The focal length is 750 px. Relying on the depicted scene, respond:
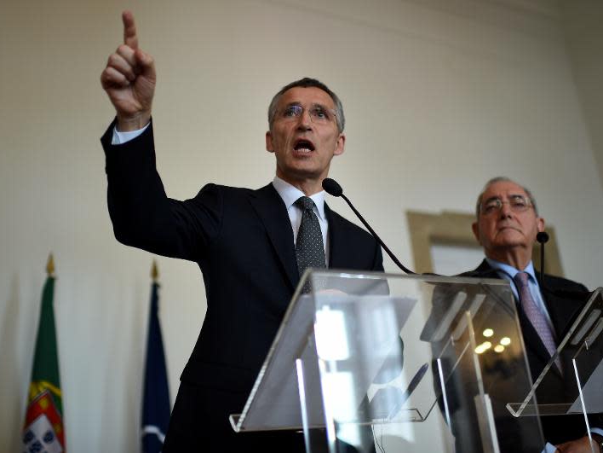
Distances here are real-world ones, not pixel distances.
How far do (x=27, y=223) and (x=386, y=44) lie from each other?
10.4 feet

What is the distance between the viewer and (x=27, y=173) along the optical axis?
424 centimetres

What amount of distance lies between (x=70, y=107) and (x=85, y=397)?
5.75 feet

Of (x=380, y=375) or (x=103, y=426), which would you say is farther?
(x=103, y=426)

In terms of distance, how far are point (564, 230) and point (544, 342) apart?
3.22 meters

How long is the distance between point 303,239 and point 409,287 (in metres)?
0.82

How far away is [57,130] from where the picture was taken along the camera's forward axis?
442 centimetres

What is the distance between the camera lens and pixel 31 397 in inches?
141

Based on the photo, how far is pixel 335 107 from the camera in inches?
105

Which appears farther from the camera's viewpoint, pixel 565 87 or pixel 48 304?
pixel 565 87

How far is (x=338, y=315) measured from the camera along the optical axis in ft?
4.24

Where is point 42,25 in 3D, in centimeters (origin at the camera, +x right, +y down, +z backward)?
(-163, -127, -471)

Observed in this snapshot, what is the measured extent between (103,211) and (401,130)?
7.80 feet

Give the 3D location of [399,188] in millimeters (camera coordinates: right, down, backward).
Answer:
(697, -274, -5328)

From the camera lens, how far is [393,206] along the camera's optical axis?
5231 mm

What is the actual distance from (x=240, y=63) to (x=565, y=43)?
3.35 metres

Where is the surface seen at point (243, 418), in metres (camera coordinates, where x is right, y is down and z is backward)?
(-0.11, 0.37, -1.45)

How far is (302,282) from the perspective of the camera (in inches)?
49.0

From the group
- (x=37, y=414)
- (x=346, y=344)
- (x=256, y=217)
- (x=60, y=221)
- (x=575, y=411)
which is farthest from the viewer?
(x=60, y=221)

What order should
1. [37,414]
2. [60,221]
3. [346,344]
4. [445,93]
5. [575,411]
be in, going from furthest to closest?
[445,93]
[60,221]
[37,414]
[575,411]
[346,344]

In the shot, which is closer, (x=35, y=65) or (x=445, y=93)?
(x=35, y=65)

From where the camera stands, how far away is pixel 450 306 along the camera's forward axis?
1.42 metres

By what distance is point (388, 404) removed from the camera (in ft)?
4.57
